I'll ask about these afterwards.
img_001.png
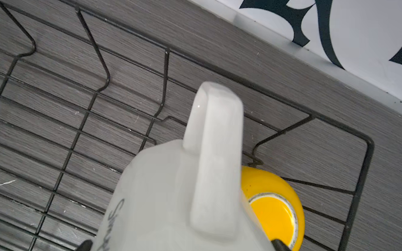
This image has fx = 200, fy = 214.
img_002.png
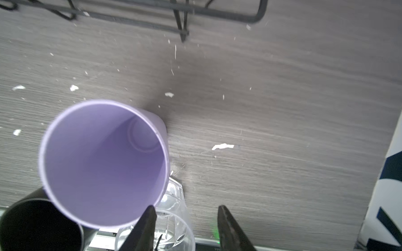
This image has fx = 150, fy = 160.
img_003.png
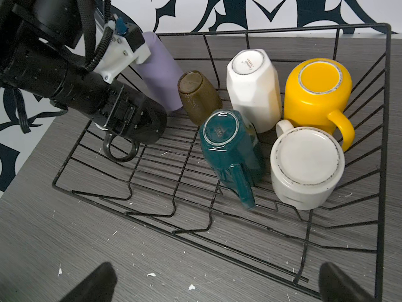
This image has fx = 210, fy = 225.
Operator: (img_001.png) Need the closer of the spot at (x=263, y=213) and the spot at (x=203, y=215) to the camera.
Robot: the spot at (x=203, y=215)
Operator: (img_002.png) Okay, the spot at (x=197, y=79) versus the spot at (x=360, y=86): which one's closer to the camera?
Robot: the spot at (x=197, y=79)
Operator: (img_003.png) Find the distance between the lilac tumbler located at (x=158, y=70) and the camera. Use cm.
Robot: 38.9 centimeters
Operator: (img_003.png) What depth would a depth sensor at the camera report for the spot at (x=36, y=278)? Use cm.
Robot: 45.3 centimeters
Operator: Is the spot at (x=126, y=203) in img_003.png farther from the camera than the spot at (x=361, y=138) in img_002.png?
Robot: yes
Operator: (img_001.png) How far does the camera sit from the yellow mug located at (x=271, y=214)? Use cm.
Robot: 16.5 centimeters
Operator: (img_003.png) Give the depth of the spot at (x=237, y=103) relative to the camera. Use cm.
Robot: 32.2 centimeters
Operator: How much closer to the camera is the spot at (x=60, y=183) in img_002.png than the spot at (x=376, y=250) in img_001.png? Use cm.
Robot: 21.8 centimeters
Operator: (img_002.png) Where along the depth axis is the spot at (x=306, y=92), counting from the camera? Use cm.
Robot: 24.9 centimeters
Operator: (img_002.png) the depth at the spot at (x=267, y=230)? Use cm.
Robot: 27.2 centimeters
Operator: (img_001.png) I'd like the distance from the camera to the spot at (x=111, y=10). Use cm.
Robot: 28.9 centimeters
